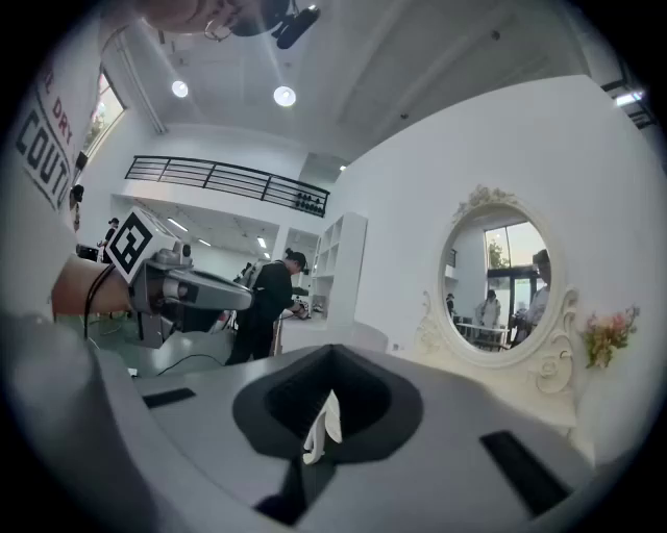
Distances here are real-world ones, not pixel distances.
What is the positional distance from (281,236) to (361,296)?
220.2cm

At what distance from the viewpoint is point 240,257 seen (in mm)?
4367

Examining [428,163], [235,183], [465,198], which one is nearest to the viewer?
[465,198]

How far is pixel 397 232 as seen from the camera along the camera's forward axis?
3.601ft

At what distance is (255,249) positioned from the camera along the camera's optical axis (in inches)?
168.05

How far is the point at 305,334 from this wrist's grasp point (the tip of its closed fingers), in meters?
1.22

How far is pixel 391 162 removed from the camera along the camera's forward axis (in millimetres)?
1406

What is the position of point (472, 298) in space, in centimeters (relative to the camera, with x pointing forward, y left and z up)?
(53.3, -58.4, -13.4)

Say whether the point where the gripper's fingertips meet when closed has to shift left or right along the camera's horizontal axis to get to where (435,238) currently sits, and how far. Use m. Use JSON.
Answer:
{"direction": "right", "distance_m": 0.567}

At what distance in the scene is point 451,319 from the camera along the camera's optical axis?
1.919 feet

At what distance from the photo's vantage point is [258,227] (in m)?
3.15

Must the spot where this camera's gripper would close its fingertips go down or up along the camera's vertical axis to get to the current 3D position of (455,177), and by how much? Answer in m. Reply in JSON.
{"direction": "up", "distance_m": 0.568}

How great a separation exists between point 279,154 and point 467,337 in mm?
4562

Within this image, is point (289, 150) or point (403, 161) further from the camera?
point (289, 150)

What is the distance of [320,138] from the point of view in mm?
3293

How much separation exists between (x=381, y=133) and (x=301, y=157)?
2.06 metres

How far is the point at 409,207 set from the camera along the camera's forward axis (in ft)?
3.41

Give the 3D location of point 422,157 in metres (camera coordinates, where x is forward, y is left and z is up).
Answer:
(0.994, -0.691, 0.860)

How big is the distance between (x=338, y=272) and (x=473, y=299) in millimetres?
998

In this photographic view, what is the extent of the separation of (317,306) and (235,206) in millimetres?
2611

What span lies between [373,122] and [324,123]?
1.14m

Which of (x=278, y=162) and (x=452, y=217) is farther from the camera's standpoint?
(x=278, y=162)

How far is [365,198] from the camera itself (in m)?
1.75

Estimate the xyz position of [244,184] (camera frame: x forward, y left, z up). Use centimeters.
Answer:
(282.7, 190.3, 173.3)

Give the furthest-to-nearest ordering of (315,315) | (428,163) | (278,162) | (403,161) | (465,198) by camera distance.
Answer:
(278,162) → (315,315) → (403,161) → (428,163) → (465,198)

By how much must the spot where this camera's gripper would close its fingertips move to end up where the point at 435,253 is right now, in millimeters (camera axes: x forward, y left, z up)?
(602, -511, 120)

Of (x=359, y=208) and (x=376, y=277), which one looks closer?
(x=376, y=277)
